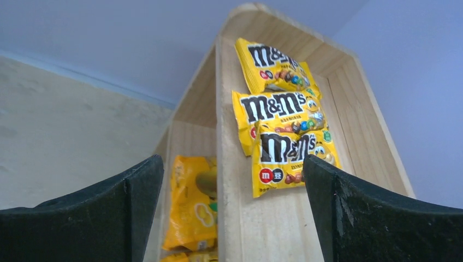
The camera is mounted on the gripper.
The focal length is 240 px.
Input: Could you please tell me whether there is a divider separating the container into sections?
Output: Yes, there is.
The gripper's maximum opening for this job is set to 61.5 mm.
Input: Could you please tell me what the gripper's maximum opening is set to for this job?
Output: 61.5 mm.
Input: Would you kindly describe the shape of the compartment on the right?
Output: It is a long, roughly rectangular compartment.
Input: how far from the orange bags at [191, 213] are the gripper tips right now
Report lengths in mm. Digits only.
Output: 210
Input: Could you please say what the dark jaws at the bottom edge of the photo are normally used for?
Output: Gripping and picking up objects.
